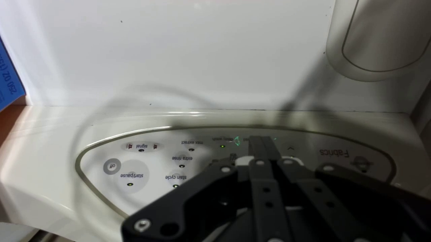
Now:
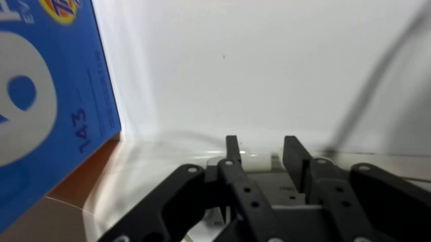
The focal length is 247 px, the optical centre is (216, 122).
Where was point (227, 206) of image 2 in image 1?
on the gripper
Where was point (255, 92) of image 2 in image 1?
[157, 58]
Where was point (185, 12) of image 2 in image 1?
out of view
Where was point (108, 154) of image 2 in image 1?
[14, 118]
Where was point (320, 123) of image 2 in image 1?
[218, 87]
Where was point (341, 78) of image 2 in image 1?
[232, 47]
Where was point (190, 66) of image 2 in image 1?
[89, 30]
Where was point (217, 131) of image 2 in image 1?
[126, 95]
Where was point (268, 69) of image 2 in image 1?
[167, 36]
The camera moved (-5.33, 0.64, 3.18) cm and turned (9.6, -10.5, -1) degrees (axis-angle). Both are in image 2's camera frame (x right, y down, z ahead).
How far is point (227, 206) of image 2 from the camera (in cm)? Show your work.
Same point in image 1: it moves with the camera, so can't triangulate
Depth by eye ~ 10.6 cm
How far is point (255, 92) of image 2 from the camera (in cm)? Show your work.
Same point in image 1: (157, 58)
Lens distortion: small
Corrected for the turn = (157, 58) rotated by (-9.6, 10.5, 1) degrees = (205, 101)
Disparity in x = 205 - 255 = -50 px
Pixels from centre = 205 - 216 = -11 px
Depth = (focal length * move right - pixels from centre * move ahead) / disparity = (247 * (-5.33) - (-11) * 3.18) / (-50) = (-1316.51 - (-34.98)) / (-50) = -1281.53 / (-50) = 25.6 cm
